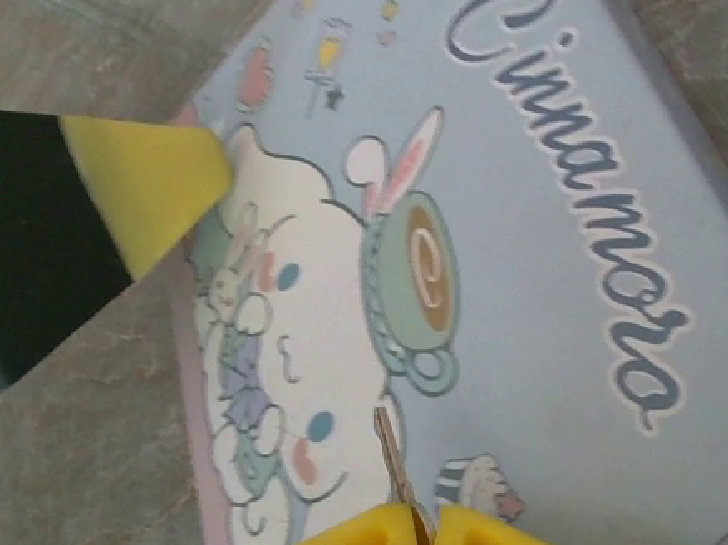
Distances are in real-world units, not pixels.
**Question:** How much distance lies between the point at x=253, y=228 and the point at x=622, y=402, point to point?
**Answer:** 9.5 cm

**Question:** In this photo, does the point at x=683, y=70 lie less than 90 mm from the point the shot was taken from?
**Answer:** no

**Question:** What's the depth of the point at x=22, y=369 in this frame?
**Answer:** 14.0 cm

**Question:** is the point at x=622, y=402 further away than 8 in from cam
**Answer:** no

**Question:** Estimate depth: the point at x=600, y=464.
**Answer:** 8.7 cm

